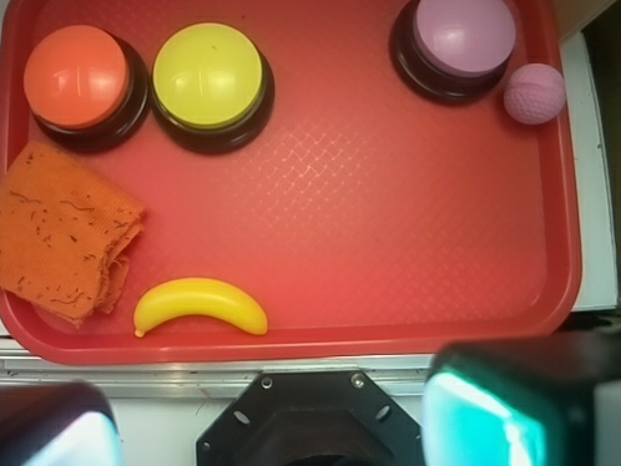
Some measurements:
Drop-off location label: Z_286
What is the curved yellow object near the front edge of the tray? A toy banana
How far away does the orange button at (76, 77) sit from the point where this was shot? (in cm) 24.1
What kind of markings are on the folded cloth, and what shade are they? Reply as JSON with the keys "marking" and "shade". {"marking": "small specks and streaks", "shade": "dark"}
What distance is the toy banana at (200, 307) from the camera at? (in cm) 24.9
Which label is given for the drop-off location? Z_286
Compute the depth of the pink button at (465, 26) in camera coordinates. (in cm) 27.6
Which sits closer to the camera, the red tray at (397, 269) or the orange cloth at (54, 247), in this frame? orange cloth
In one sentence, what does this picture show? A red tray seen from above holds three round buttons with dark bases, a folded orange cloth, a toy banana and a small textured ball, with parts of a robot gripper at the bottom edge.
